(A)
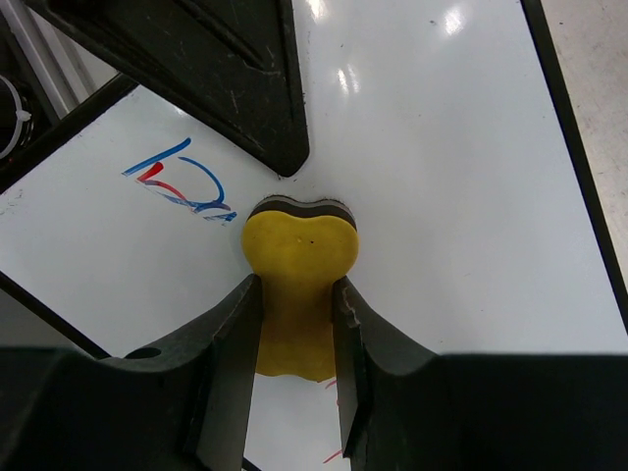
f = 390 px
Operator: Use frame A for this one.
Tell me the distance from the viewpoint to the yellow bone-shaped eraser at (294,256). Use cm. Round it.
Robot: 13 cm
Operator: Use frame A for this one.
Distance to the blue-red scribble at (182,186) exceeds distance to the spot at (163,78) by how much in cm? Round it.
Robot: 3 cm
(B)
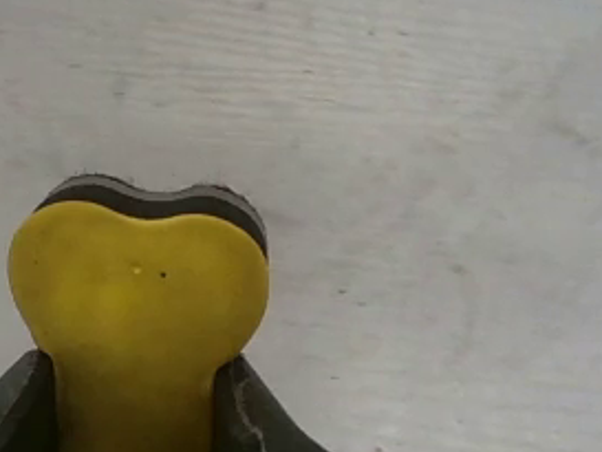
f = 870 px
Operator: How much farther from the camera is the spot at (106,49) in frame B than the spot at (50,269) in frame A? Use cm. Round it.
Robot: 11 cm
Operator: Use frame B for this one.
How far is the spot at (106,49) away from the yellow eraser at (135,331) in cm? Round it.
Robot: 14 cm
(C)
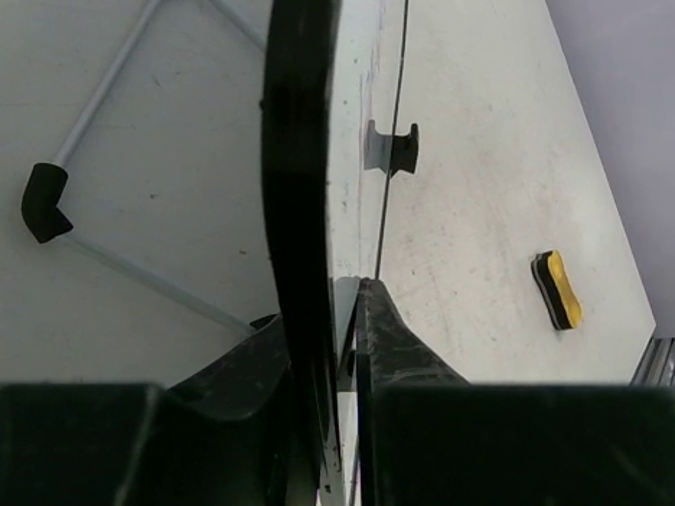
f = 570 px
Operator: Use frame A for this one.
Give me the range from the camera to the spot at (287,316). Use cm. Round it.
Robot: 14 cm
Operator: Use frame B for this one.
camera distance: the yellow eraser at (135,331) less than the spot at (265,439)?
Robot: Nope
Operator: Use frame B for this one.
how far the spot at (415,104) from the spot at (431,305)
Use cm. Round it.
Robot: 6 cm
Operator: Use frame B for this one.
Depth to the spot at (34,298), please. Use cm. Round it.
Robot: 13 cm
